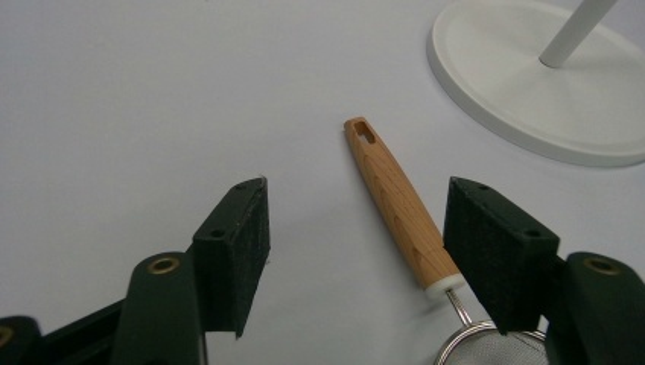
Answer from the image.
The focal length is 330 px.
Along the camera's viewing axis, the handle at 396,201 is 16.9 centimetres out.
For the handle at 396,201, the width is 2.2 centimetres.
